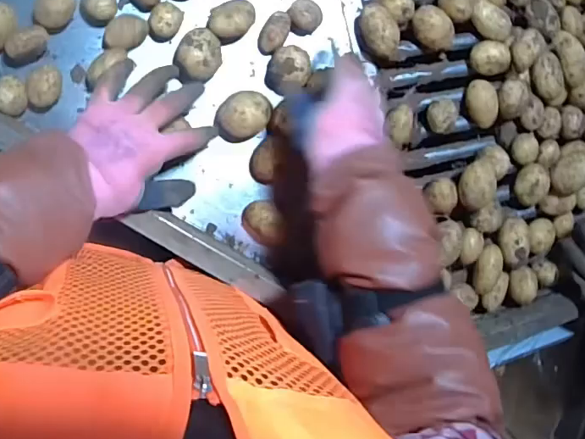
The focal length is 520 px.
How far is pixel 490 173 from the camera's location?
0.561 metres

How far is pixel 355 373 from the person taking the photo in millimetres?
402

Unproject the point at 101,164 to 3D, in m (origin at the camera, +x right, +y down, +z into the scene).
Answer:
(-0.161, -0.047, 0.417)

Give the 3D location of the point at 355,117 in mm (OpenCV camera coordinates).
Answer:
(58, -86, 456)

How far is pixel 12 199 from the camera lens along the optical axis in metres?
0.338

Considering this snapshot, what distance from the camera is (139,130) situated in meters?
0.444

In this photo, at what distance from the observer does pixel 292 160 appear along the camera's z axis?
0.546m

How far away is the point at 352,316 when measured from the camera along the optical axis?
1.392ft

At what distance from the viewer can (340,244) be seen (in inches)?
16.12

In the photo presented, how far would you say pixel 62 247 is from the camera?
37.0 cm

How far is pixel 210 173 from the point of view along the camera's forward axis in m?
0.553
